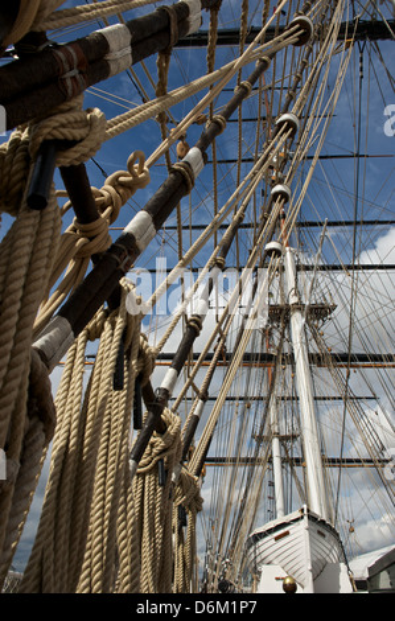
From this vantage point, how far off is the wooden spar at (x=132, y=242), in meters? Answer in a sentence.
The camera sees the wooden spar at (x=132, y=242) at a depth of 3.41 metres.
